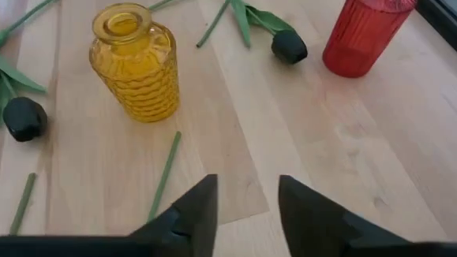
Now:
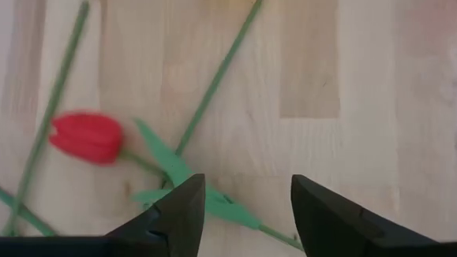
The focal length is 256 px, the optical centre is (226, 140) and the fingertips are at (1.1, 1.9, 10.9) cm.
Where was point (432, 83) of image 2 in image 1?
[332, 159]
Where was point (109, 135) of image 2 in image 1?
out of view
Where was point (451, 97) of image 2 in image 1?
[351, 165]
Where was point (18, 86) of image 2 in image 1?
out of view
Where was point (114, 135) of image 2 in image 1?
out of view
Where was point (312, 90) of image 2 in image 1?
[239, 193]
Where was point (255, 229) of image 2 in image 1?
out of view
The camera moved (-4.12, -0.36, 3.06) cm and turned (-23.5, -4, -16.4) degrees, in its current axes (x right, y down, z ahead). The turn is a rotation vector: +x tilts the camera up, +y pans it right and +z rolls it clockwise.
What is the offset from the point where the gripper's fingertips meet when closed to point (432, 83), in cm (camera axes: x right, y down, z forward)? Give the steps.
Same point in image 1: (332, 159)
Lens distortion: small
Without the rotation = (332, 159) rotated by (23.5, 4, 16.4) degrees = (362, 86)
Shift in x = 362 - 432 = -70 px
Pixels from centre = 362 - 226 = 136 px
Depth = (focal length * move right - pixels from centre * move ahead) / shift = (256 * (-4.12) - 136 * 3.06) / (-70) = (-1054.72 - 416.16) / (-70) = -1470.88 / (-70) = 21.0 cm
Right of the camera ≈ 17.1 cm
Down from the camera ≈ -4.7 cm
From the fingertips = (right, down, depth) - fingertips = (17.1, -4.7, 21.0) - (1.1, 1.9, 10.9) = (16.0, -6.6, 10.1) cm
Between the fingers? no
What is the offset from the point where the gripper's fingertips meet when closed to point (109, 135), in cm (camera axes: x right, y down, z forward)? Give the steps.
Same point in image 1: out of view, so can't triangulate
Depth ≈ 17.4 cm
Right of the camera = (x - centre x) * depth / focal length = (109 - 226) * 17.4 / 256 = -8.0 cm
Down from the camera = (y - centre y) * depth / focal length = (135 - 140) * 17.4 / 256 = -0.3 cm
From the fingertips = (right, down, depth) - fingertips = (-8.0, -0.3, 17.4) - (1.1, 1.9, 10.9) = (-9.1, -2.2, 6.5) cm
Between the fingers? no
